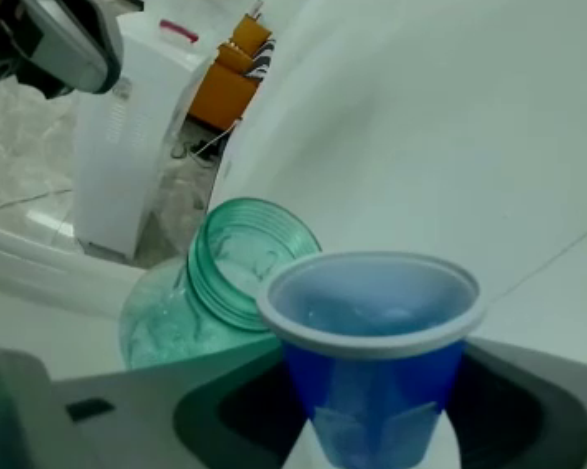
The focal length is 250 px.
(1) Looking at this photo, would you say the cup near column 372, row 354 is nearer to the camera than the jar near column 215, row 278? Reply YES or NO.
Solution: YES
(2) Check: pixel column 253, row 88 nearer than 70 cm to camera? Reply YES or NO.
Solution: NO
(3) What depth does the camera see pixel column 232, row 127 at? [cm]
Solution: 173.4 cm
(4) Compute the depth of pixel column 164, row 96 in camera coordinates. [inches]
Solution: 23.9 in
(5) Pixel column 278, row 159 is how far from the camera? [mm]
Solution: 553 mm
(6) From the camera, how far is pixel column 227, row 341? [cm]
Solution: 13.8 cm
